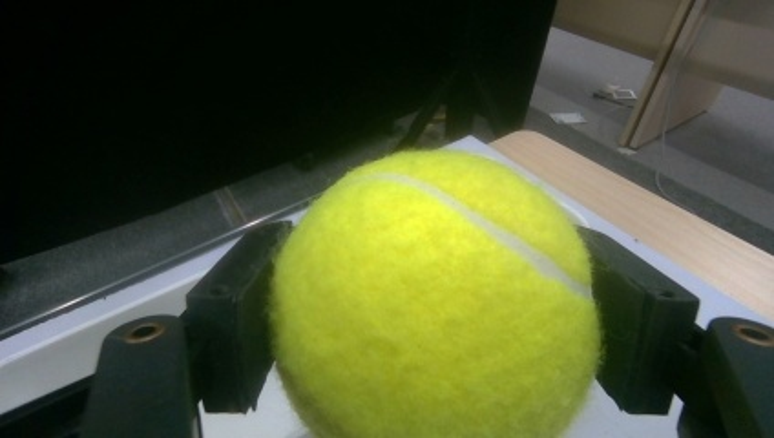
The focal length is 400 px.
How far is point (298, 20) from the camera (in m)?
1.033
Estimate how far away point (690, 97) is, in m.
1.563
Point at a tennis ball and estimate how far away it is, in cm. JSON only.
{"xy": [435, 302], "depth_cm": 6.4}
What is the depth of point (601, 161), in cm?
149.9
